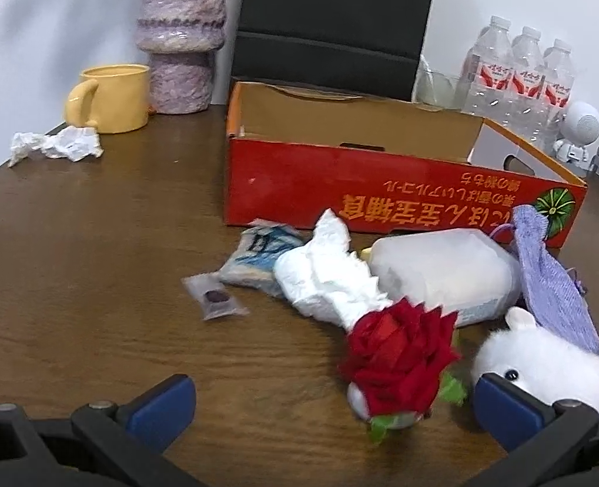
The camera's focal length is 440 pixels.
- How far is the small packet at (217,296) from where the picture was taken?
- around 24.7 cm
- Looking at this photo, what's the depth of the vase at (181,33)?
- around 52.9 cm
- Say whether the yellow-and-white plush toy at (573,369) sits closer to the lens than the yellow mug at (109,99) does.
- yep
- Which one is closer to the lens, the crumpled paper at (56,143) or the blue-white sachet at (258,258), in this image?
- the blue-white sachet
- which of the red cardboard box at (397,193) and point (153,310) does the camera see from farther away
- the red cardboard box at (397,193)
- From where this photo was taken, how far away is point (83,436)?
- around 7.8 cm
